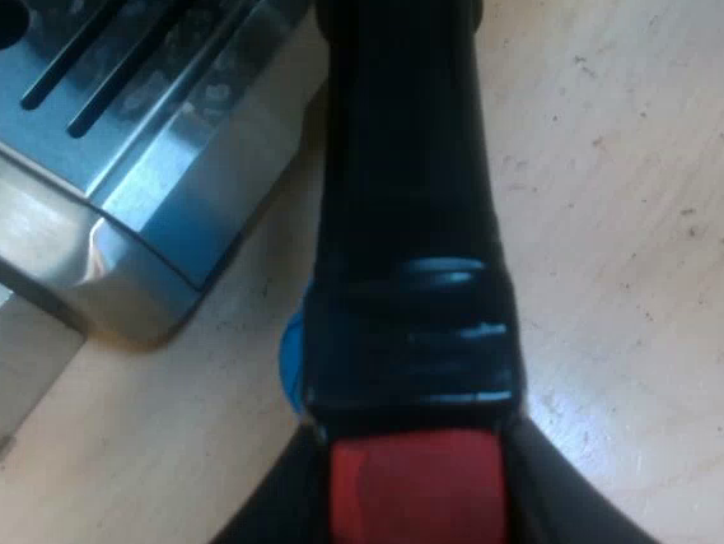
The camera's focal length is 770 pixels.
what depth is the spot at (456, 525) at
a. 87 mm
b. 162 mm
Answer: a.
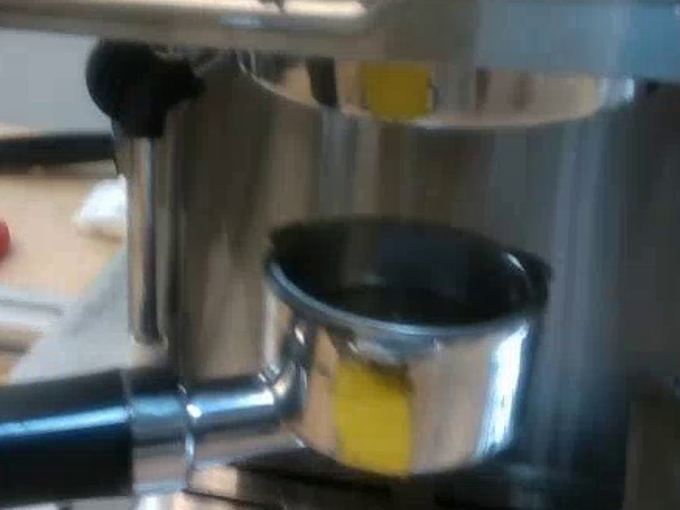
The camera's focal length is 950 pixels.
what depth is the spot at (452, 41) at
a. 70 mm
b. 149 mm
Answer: b.
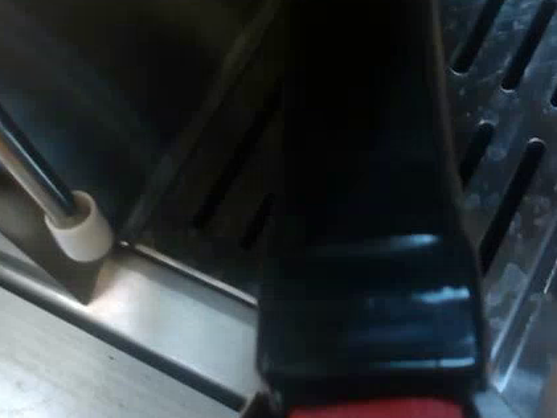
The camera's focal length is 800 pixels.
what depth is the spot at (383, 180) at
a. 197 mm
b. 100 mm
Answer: b.
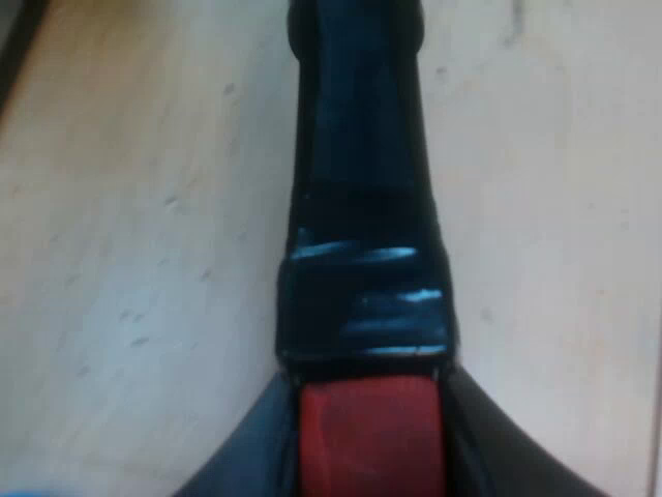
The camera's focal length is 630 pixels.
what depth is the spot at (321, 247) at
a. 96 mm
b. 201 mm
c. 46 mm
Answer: a.
